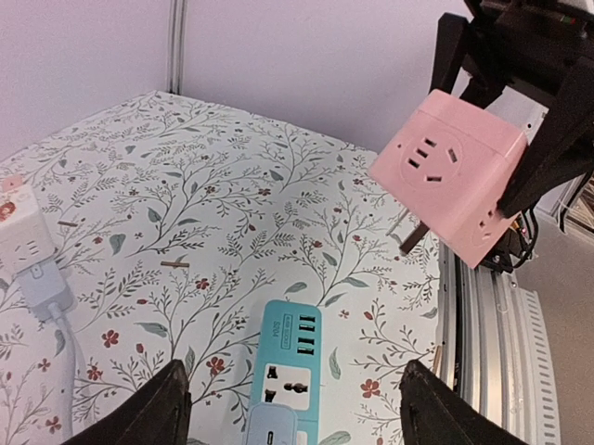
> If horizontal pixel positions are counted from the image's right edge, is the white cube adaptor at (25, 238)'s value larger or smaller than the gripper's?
larger
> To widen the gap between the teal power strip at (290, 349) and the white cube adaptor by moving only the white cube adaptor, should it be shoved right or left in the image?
left
